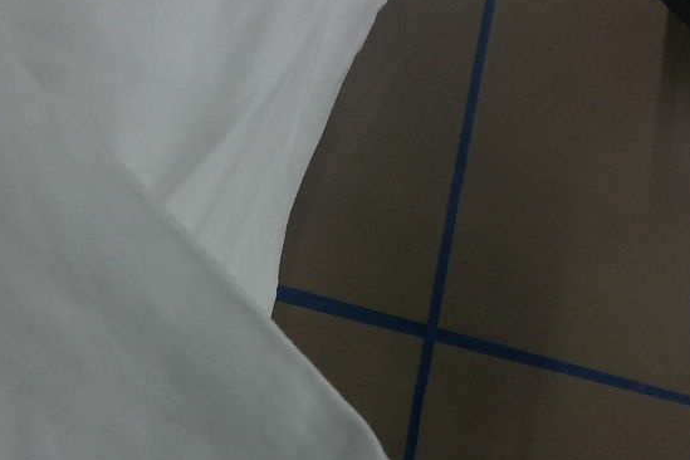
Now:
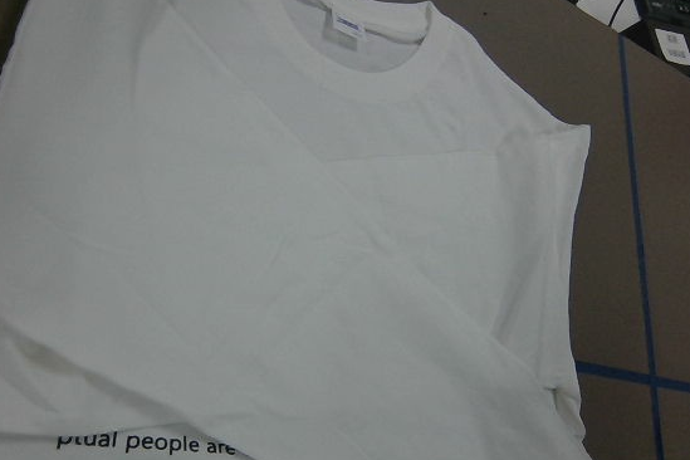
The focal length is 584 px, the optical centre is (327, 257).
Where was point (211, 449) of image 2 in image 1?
out of view
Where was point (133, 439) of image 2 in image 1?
out of view
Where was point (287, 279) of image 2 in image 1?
out of view
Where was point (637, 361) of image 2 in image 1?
[410, 305]
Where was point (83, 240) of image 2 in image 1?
out of view
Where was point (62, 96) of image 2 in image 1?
out of view
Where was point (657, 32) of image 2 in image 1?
out of view
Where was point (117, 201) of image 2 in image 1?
out of view
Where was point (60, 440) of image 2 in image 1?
out of view
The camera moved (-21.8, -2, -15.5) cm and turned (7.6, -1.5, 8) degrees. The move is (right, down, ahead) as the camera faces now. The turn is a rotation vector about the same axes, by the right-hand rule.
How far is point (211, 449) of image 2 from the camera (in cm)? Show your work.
Match in image 1: out of view, so can't triangulate
Depth ≈ 32.7 cm
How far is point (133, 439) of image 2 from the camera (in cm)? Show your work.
Match in image 1: out of view, so can't triangulate
Depth ≈ 30.6 cm
